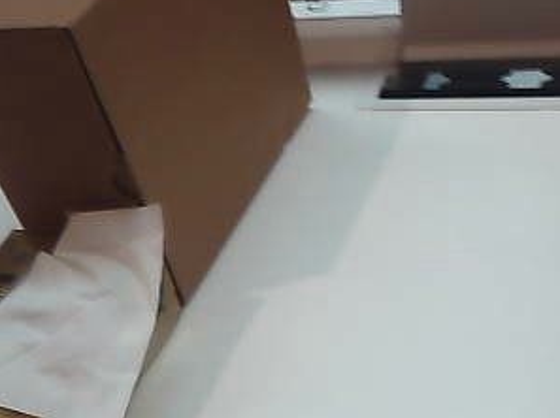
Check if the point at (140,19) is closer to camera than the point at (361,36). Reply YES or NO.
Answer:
YES
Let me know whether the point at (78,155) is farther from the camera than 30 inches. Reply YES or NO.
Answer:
NO
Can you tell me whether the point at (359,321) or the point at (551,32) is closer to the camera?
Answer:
The point at (359,321)
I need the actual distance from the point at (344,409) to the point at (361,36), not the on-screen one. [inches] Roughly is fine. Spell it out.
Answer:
Seventeen inches
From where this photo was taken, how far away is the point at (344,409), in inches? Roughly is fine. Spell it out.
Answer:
Sixteen inches
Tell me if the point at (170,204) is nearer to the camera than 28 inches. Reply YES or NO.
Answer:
YES
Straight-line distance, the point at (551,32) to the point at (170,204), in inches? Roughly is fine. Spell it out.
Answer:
Fifteen inches
